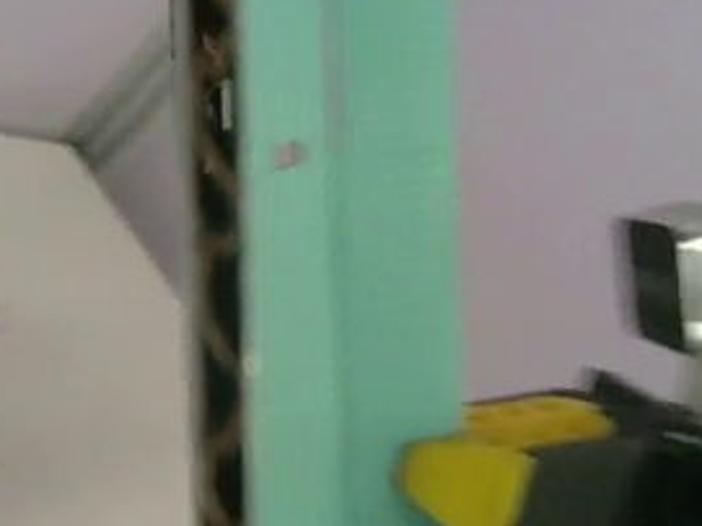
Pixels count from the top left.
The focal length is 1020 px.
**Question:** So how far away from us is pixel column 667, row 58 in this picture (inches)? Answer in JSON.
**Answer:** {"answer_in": 29.6}

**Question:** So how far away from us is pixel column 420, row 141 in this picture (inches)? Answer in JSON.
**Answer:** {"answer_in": 11.3}

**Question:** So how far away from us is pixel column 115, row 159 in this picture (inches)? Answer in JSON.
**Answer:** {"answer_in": 34.5}

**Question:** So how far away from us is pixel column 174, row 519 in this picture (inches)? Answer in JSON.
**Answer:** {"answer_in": 24.1}

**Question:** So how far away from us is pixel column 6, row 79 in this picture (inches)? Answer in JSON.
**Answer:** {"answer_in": 29.0}

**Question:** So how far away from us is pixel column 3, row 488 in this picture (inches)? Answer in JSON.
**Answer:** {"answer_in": 20.0}

